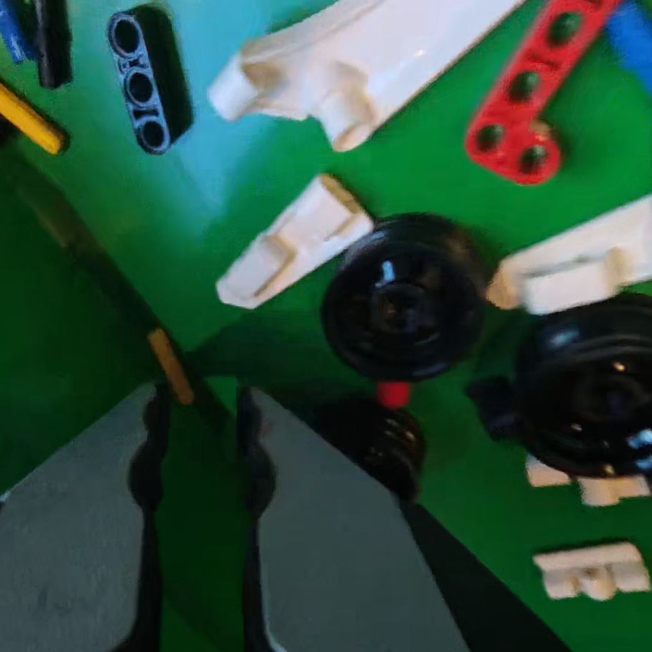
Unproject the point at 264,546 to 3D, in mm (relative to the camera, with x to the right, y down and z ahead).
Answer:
(-9, 33, 82)

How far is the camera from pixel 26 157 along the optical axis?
0.134 m

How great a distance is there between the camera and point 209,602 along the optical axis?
0.475 ft

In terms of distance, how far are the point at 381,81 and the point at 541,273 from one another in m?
0.046

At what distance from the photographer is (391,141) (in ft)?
0.399

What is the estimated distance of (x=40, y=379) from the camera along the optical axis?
12.5 centimetres

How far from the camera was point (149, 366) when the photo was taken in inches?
6.16

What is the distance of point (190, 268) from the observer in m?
0.142

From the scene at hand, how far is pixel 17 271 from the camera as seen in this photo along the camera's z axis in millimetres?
130

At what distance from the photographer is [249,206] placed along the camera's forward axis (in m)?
0.132

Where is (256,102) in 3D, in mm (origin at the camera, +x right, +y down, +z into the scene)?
(-14, -38, 114)

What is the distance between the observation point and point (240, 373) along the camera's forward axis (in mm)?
157

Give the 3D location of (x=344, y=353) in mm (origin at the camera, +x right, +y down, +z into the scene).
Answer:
(2, 7, 130)
